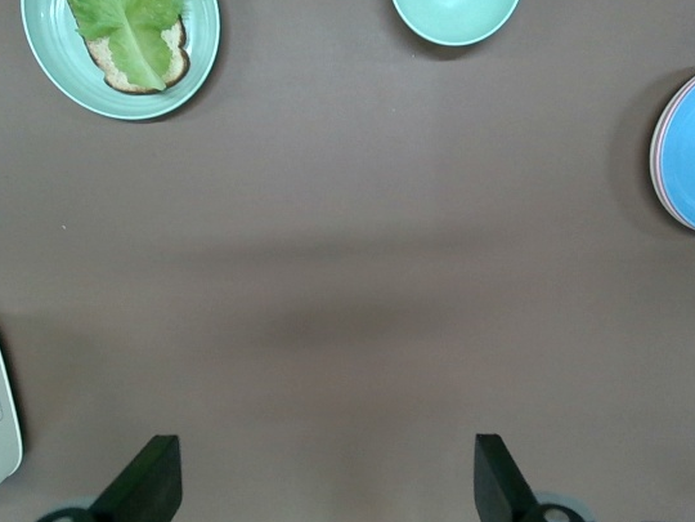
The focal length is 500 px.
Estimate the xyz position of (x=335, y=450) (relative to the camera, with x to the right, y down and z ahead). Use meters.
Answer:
(-0.016, 0.250, 0.660)

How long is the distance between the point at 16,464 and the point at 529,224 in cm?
70.4

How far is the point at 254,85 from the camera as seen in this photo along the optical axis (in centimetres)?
55.0

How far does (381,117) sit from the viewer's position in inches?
21.98

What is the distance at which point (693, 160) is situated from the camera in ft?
1.837

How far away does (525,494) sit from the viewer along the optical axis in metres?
0.115

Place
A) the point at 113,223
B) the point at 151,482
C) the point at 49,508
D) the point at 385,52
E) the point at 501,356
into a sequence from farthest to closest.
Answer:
the point at 49,508 → the point at 501,356 → the point at 113,223 → the point at 385,52 → the point at 151,482

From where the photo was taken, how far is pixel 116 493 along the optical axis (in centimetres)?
11.9

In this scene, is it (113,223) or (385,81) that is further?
(113,223)

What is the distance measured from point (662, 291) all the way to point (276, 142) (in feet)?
1.660

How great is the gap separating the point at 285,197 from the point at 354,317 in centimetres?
16.8

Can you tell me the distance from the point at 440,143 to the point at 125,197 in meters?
0.368

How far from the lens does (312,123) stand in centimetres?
55.9

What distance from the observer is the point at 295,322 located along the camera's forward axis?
0.615 m

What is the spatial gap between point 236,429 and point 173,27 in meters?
0.483

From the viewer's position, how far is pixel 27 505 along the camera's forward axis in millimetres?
678

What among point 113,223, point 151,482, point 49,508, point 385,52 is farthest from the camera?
point 49,508

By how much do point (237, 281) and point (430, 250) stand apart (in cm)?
23.4

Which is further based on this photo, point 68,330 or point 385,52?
point 68,330

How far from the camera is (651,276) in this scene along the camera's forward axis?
0.604 m

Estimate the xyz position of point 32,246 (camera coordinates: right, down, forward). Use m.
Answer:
(-0.370, -0.017, 0.593)

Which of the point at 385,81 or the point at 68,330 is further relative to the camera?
the point at 68,330

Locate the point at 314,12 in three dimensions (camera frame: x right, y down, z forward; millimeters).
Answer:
(-35, -267, 532)
